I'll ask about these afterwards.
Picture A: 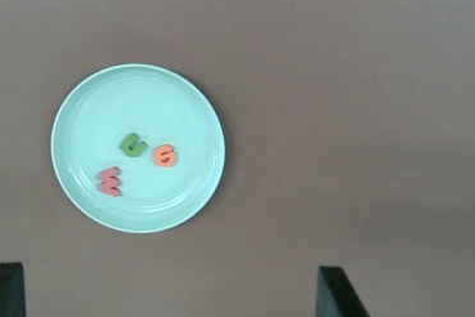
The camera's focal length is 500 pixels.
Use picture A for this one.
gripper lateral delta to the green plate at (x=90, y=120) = 12 cm left
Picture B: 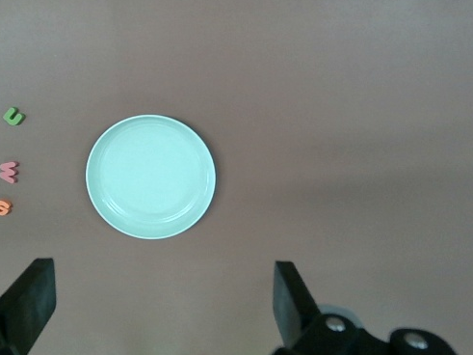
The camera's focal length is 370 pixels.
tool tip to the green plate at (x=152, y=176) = 43 cm
